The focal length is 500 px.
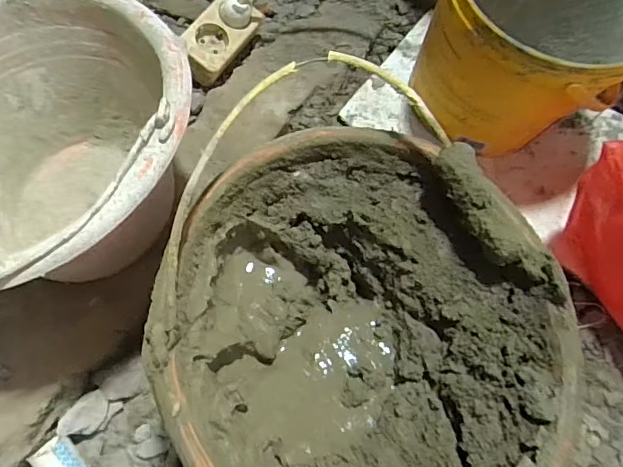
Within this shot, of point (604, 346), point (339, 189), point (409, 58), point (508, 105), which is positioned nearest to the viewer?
point (339, 189)

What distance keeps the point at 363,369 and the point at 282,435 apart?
0.079m

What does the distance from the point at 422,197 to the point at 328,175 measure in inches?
2.86

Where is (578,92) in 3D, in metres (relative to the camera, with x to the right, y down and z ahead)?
(0.213, -0.114, 0.406)

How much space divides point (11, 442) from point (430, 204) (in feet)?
1.261

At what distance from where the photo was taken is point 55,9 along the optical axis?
0.390m

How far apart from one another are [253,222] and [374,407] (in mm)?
159

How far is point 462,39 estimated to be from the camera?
0.415m

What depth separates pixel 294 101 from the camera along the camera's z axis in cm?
55.7

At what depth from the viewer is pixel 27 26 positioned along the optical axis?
0.400 metres

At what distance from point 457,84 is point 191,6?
1.147ft

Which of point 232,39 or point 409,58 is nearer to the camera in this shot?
point 232,39

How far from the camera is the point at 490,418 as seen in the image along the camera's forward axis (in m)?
0.333

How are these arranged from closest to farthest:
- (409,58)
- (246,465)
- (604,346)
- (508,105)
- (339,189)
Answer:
(246,465) < (339,189) < (508,105) < (604,346) < (409,58)

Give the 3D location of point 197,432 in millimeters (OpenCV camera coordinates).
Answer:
(-70, 120, 311)

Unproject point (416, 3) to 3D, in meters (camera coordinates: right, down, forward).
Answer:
(0.136, -0.303, 0.640)

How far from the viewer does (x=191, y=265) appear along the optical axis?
0.352 meters

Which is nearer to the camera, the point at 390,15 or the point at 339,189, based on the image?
the point at 339,189

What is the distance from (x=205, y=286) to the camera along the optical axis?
1.178ft

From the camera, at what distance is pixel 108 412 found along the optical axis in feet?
1.523

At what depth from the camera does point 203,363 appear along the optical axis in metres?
0.344

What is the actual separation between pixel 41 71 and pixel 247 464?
376 mm
